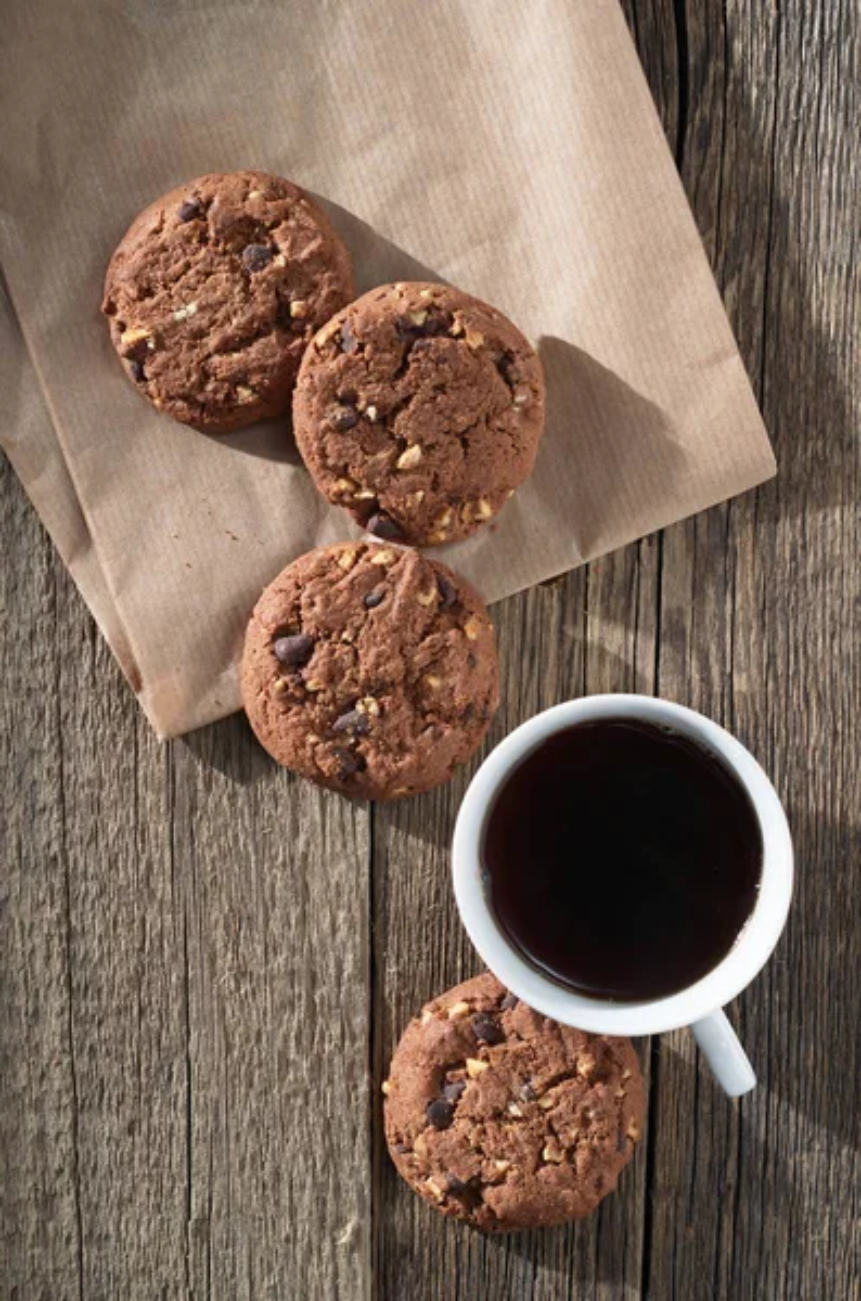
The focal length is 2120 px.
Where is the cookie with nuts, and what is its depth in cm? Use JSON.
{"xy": [419, 413], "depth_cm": 52.8}
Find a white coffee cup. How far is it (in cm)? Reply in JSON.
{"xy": [658, 1009], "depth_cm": 51.4}
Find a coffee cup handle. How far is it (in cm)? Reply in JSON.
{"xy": [725, 1054], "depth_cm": 52.4}
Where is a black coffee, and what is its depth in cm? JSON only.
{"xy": [623, 859], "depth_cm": 52.9}
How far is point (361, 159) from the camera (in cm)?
54.6
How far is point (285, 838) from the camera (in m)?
0.564
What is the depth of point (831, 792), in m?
0.570
